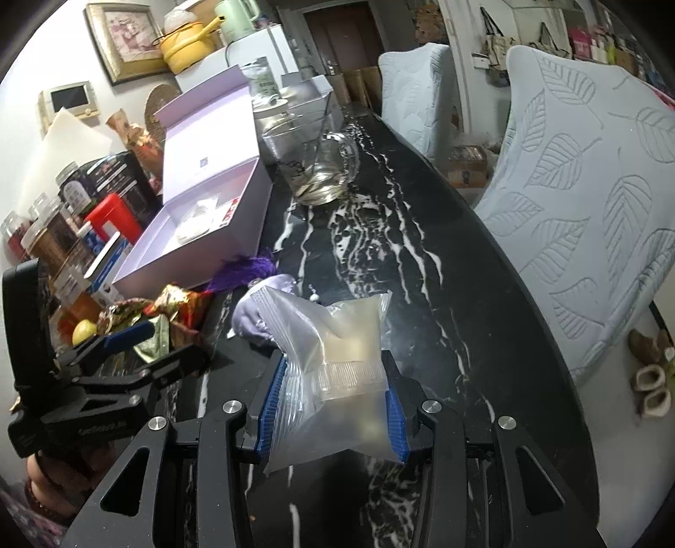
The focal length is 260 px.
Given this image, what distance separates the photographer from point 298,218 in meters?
0.319

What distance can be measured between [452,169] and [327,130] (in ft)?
4.910

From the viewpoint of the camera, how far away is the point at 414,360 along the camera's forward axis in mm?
158

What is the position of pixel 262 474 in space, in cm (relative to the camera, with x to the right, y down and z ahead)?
(-4.5, 12.0, 13.2)

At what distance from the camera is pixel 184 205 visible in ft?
1.394

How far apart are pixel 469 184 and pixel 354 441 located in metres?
1.793

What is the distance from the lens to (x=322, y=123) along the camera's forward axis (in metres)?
0.247

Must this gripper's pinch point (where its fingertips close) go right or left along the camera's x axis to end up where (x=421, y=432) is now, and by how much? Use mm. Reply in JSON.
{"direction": "right", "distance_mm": 26}

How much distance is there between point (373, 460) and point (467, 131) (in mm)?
2145

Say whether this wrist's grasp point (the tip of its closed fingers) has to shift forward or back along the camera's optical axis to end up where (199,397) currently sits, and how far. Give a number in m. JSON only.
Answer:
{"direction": "forward", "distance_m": 0.055}

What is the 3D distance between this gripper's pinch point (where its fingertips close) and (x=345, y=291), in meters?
0.093

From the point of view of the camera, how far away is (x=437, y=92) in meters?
0.437

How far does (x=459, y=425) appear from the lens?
0.063 metres

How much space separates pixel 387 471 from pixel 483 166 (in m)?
1.790

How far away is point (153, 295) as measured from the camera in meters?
0.292

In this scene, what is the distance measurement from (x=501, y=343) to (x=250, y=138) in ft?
1.532

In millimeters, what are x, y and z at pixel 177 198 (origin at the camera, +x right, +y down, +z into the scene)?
(-297, -170, 414)

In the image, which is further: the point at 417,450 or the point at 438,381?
the point at 438,381

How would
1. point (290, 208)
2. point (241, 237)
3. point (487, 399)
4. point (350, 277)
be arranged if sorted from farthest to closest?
point (290, 208)
point (241, 237)
point (350, 277)
point (487, 399)

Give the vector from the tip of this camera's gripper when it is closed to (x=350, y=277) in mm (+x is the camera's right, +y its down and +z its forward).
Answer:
(14, -45, 95)

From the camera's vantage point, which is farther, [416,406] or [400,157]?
[400,157]

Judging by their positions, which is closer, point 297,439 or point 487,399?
point 297,439

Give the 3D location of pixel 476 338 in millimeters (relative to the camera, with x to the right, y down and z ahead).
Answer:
(97, 34, 153)

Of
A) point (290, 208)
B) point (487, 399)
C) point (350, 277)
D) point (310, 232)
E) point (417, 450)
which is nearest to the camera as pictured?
point (417, 450)

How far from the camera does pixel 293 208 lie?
0.341 meters

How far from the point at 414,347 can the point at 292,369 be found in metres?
0.093

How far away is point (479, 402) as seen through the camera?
126 millimetres
